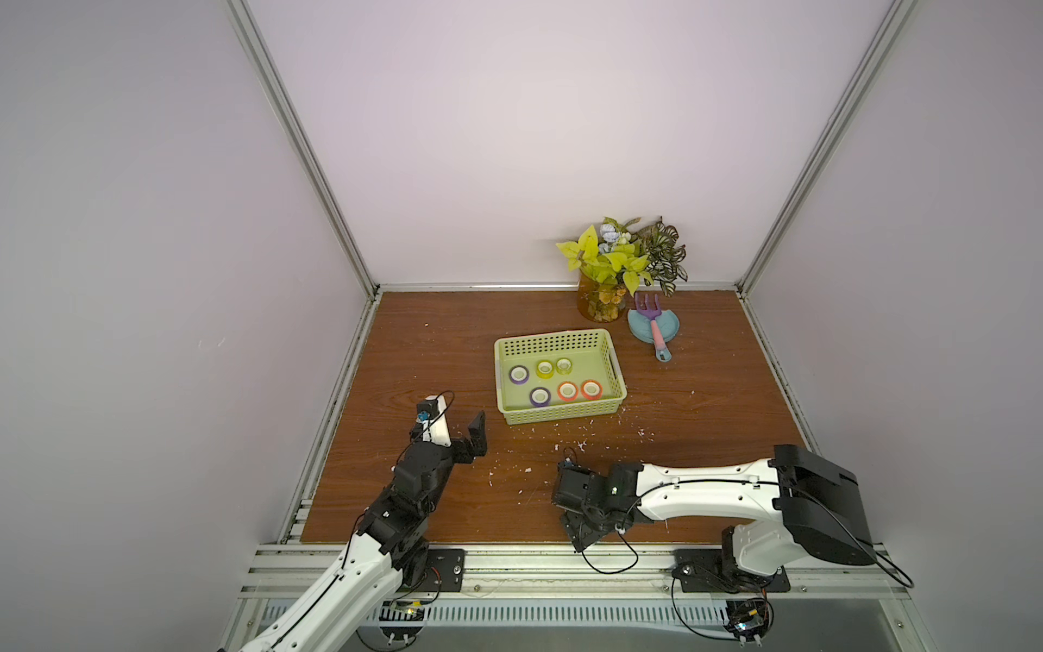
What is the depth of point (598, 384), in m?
1.005
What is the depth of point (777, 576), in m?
0.740
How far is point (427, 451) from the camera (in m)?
0.625
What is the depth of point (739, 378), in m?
1.026
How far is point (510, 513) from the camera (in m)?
0.823
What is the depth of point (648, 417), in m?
0.959
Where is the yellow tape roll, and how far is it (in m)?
(545, 368), 1.033 m
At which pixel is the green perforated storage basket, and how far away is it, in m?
(539, 378), 1.020 m
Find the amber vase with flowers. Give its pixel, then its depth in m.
(610, 259), 0.935 m
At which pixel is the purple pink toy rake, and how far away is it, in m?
(653, 311), 1.166 m
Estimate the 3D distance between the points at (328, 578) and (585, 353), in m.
0.716
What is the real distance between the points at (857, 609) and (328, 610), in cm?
89.5
